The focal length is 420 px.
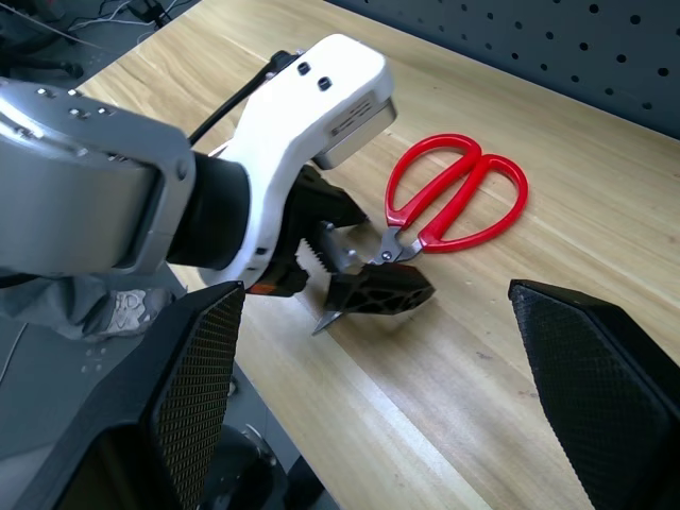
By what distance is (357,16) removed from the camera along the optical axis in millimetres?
417

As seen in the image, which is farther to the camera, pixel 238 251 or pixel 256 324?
pixel 256 324

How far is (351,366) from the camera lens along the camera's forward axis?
23.9 centimetres

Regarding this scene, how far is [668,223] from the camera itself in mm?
231

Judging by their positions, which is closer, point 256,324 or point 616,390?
point 616,390

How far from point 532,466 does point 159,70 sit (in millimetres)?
504

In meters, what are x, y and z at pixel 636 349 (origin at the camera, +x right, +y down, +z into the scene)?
(0.049, 0.015, 0.067)

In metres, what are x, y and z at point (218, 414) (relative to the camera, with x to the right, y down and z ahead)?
(-0.023, 0.031, 0.082)

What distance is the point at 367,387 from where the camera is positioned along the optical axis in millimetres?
231

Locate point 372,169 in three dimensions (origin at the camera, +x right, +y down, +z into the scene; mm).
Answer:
(28, -63, 309)

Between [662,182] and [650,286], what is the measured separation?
0.229 feet

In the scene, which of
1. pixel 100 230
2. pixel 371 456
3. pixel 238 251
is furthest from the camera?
pixel 371 456

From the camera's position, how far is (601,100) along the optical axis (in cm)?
27.8

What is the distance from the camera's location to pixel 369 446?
0.709 feet

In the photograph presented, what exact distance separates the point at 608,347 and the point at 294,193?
130 millimetres

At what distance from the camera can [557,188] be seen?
10.25 inches

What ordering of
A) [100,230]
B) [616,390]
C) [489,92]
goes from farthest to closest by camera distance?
[489,92] > [100,230] > [616,390]

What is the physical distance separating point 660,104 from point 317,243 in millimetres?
229

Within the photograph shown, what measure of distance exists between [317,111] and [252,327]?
160 millimetres

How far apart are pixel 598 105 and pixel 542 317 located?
0.261 m

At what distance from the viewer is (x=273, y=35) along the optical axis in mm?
442

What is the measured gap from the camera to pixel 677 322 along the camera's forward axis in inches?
8.13

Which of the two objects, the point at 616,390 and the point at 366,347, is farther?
the point at 366,347
